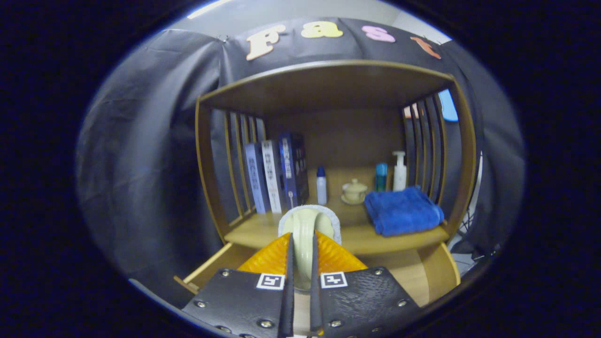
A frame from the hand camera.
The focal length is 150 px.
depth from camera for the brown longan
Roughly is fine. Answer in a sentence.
I don't see the brown longan anywhere in the frame.
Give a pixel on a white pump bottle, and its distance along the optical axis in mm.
399,171, 434 mm
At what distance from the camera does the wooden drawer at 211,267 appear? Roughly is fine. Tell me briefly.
232 mm, roughly.
